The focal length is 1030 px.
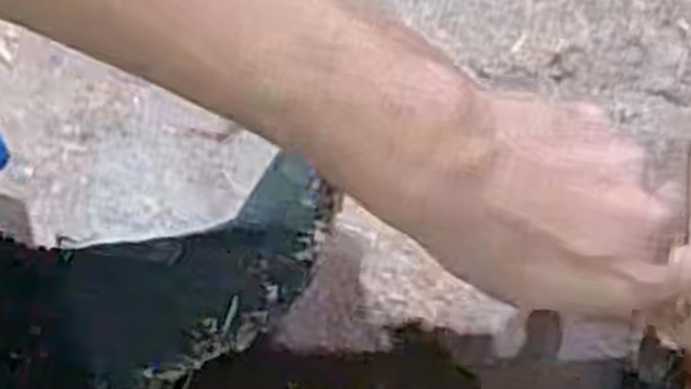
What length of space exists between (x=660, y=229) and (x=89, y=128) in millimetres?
321

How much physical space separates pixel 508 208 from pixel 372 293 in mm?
176

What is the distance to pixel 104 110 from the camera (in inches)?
22.32

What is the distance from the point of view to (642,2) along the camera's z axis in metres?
0.553

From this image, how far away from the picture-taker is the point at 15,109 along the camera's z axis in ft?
1.867

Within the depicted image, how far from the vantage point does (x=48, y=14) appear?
1.060ft

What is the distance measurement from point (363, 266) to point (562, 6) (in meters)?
0.183

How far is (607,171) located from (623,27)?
0.212m

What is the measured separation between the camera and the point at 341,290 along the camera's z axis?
51.4cm

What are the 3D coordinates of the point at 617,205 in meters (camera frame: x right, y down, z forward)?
(0.097, 0.004, 0.362)

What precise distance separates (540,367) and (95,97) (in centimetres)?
27.5

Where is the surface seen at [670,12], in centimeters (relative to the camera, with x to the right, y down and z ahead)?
(17.6, -9.9, 54.8)

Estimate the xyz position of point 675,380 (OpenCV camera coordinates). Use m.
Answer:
(0.158, 0.089, 0.480)

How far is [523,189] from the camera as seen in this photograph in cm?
35.1

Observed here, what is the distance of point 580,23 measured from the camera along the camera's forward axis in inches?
21.88

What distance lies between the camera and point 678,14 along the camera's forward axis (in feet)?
1.798

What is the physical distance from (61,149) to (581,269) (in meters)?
0.310

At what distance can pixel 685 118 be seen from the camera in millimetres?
530
